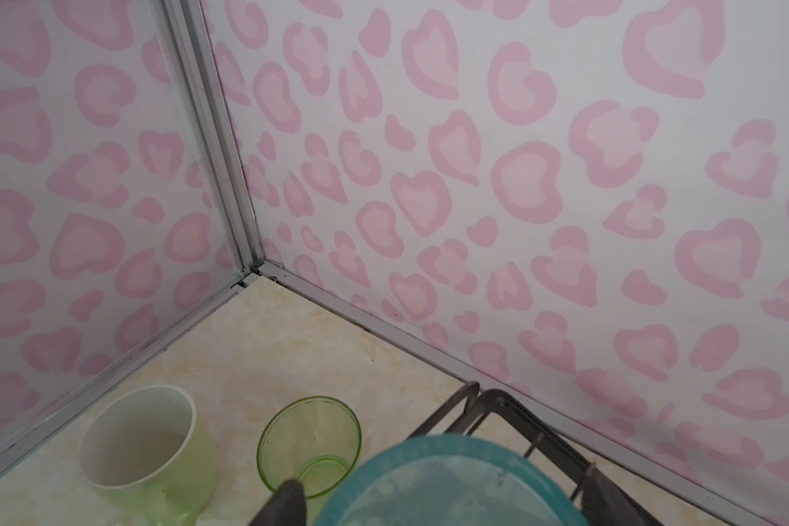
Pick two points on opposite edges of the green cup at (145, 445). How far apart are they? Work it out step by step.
True size ≈ 11.3 cm
Edge pixels: (102, 411), (210, 497)
Apparent size = √((210 − 102)² + (497 − 411)²) = 138 px
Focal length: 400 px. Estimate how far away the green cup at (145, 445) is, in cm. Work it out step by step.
Depth = focal length × true size ÷ apparent size = 400 × 11.3 ÷ 138 = 32.8 cm
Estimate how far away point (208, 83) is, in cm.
47.6
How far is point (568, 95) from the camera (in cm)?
31.0
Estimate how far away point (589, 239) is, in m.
0.36
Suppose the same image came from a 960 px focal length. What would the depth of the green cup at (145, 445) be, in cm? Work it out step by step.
Depth = focal length × true size ÷ apparent size = 960 × 11.3 ÷ 138 = 78.6 cm
